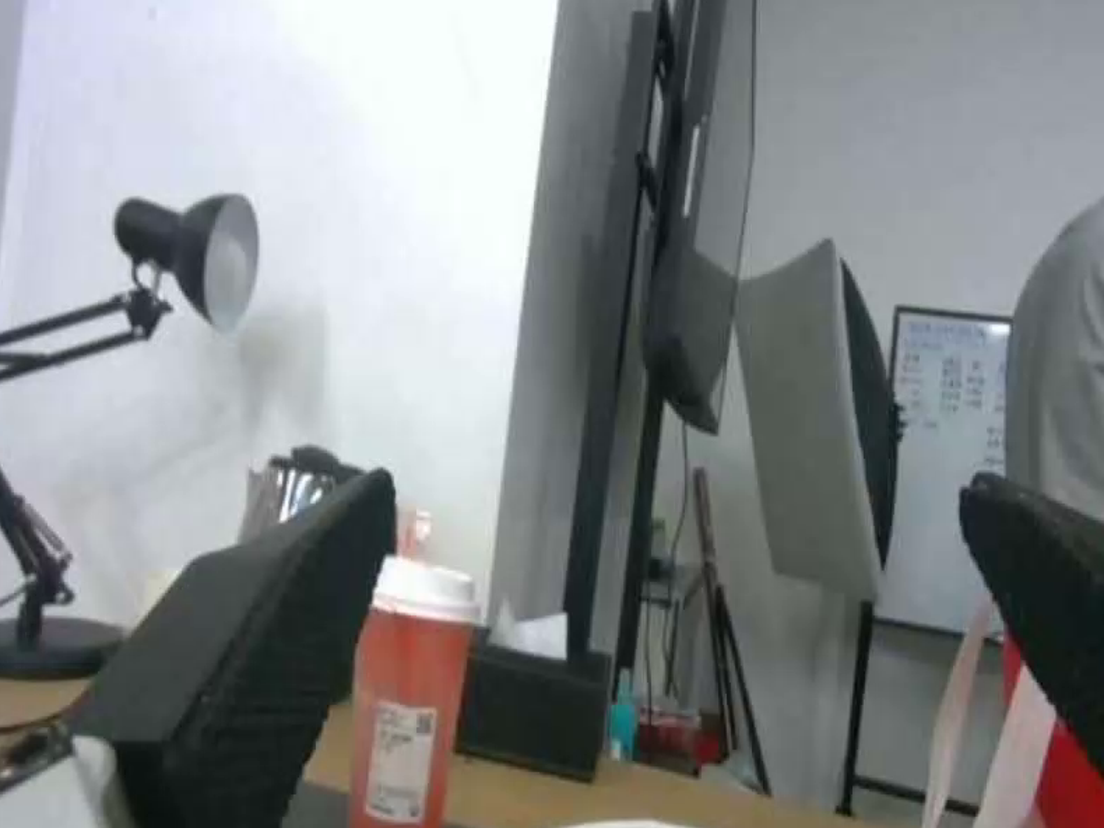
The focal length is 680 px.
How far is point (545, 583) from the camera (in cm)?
112.4
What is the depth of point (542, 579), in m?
1.109
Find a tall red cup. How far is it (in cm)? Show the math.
Position in the image: (424, 613)
Endpoints: (356, 747), (447, 762)
Span in pixels = √((447 − 356)² + (762 − 747)²) = 92 px
Real span ≈ 6.0 cm
Depth = focal length × real span / span in pixels = 680 × 6.0 / 92 = 44.3 cm
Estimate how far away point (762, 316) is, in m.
1.916
